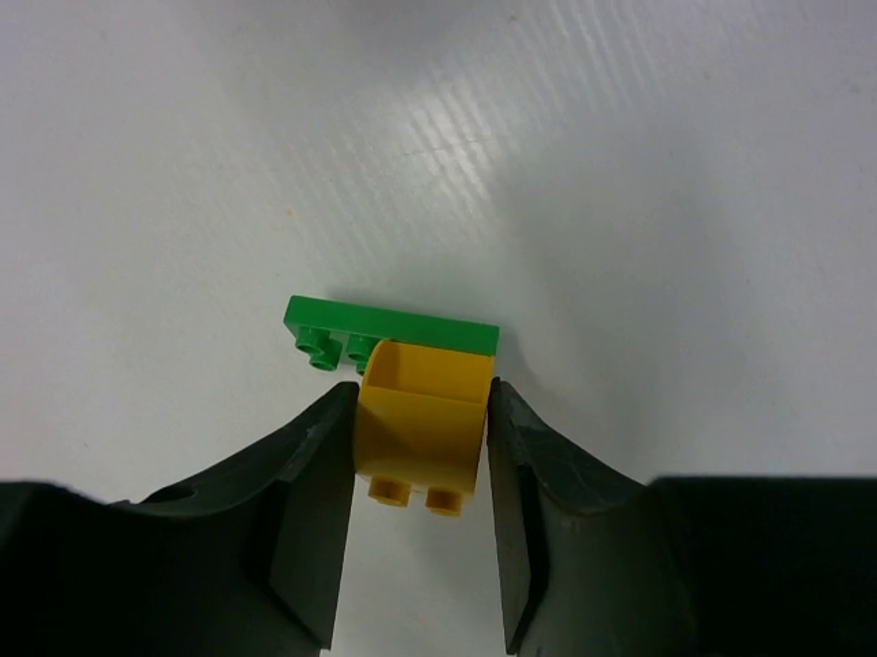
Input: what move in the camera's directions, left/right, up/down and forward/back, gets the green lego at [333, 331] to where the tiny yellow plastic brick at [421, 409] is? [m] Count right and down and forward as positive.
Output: [0.027, 0.019, -0.027]
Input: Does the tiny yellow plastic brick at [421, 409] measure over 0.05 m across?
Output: no
